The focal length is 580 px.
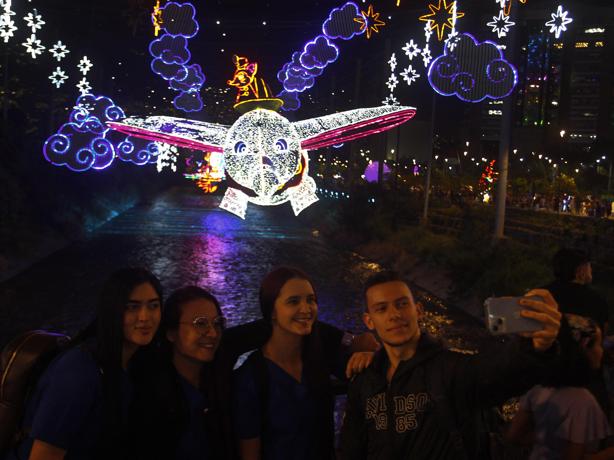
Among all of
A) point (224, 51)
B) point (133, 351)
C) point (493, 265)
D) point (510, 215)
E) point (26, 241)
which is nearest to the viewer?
point (133, 351)

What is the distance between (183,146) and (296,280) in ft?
13.5

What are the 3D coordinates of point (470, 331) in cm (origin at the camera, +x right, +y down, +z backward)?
(316, 195, -1129)

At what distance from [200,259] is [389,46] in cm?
1019

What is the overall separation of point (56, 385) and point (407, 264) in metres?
16.4

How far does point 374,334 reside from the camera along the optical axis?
10.8m

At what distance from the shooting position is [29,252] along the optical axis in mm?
17712

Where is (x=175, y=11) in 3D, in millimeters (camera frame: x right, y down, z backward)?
(-1531, -2544, -6781)

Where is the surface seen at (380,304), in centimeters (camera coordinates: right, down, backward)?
(30, 30, -237)

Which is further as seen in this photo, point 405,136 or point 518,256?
point 405,136

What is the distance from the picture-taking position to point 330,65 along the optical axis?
21539mm

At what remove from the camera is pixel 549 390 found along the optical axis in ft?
10.2

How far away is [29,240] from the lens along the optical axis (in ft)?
59.4

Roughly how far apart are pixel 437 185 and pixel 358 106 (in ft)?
55.2

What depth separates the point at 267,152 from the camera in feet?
18.7

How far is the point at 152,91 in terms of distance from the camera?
19.8 metres

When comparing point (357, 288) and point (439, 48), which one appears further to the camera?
point (357, 288)

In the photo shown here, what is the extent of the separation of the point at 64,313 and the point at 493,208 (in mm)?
23445

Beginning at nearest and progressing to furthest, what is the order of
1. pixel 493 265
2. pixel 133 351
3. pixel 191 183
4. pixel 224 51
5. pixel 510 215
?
pixel 133 351
pixel 224 51
pixel 493 265
pixel 510 215
pixel 191 183

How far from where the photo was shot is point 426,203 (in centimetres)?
2271

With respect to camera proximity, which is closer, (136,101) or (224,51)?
(224,51)

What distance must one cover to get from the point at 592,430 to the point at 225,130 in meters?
4.46

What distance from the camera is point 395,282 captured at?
2.41 m
